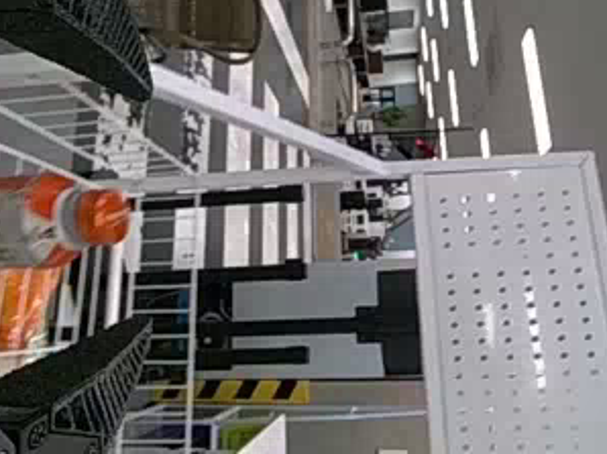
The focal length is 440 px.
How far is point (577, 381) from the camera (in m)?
0.412
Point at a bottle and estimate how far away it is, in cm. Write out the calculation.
Location: (29, 218)
Edge pixels: (42, 176), (44, 267)
Apparent span = sqrt((44 - 42)^2 + (267 - 176)^2) = 91 px
Actual span ≈ 6.1 cm
Distance = focal length * actual span / apparent span = 440 * 6.1 / 91 = 29.5 cm
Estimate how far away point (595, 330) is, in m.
0.421
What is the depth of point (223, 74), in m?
3.466
